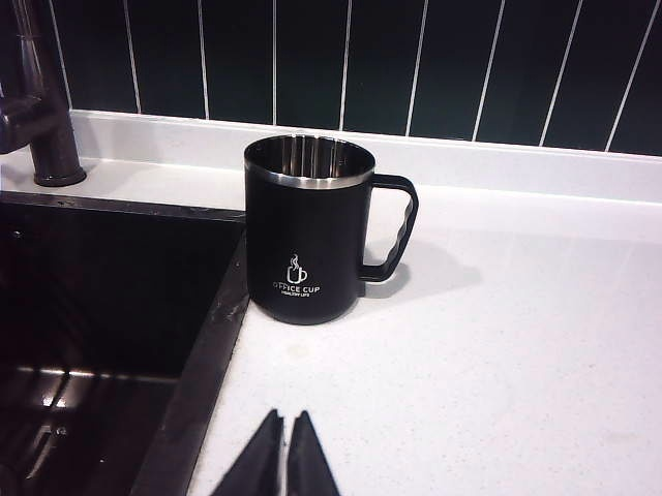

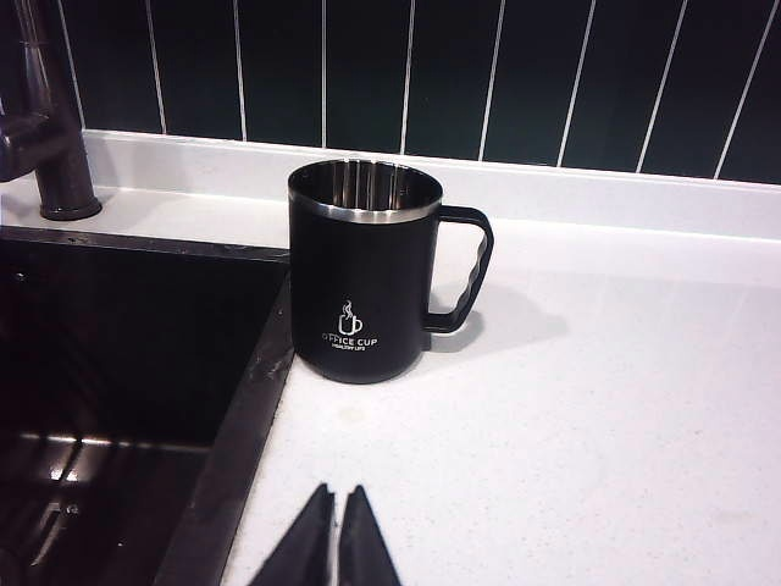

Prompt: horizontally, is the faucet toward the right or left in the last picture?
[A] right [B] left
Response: B

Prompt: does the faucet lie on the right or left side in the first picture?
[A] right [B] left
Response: B

